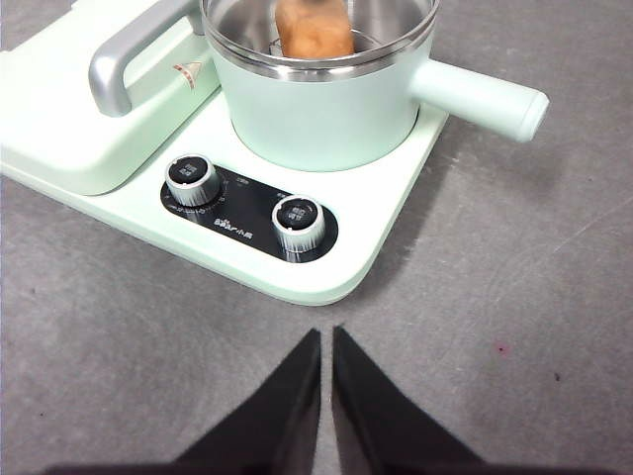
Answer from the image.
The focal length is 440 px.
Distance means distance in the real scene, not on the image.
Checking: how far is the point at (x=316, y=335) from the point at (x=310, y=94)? 18.7 centimeters
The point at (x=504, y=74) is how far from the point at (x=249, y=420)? 48.4 centimeters
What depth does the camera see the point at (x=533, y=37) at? 50.3 centimeters
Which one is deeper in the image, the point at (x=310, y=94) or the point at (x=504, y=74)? the point at (x=504, y=74)
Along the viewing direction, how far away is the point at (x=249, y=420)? 7.7 centimeters
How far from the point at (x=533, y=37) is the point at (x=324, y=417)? 46.6 centimeters
